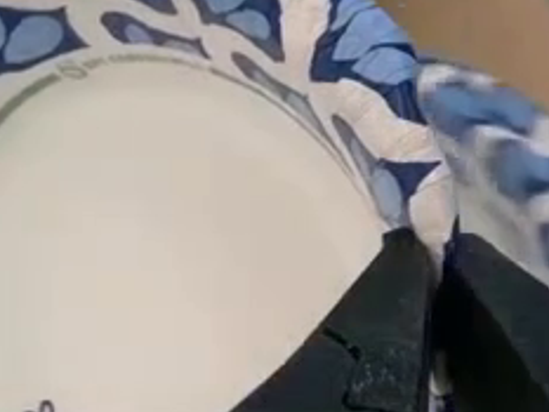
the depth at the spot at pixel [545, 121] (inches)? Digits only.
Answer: 8.1
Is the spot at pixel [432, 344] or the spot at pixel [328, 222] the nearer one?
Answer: spot at pixel [432, 344]
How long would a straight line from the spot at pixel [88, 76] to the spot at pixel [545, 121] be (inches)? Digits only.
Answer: 4.8
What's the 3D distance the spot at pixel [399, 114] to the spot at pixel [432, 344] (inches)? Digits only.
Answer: 1.5
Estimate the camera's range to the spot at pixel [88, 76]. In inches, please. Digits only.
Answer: 6.6
